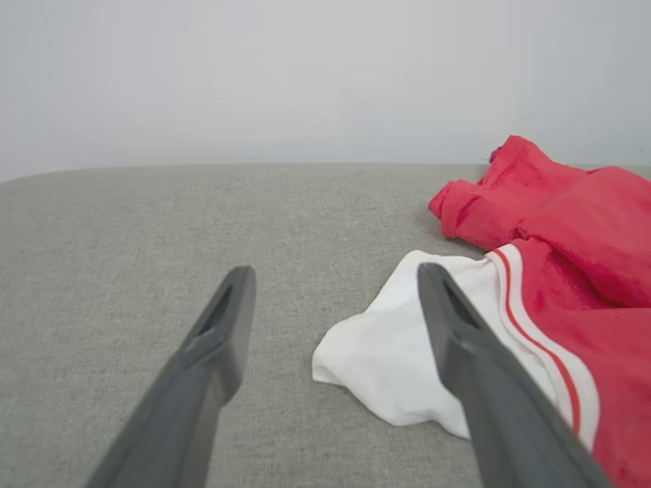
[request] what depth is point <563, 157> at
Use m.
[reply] 0.586 m
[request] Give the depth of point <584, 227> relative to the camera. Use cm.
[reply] 26.7 cm
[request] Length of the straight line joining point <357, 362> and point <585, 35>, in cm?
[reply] 52.9 cm
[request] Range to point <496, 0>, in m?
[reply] 0.446 m
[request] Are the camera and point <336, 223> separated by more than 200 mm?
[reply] yes
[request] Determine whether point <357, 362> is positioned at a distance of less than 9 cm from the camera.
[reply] no
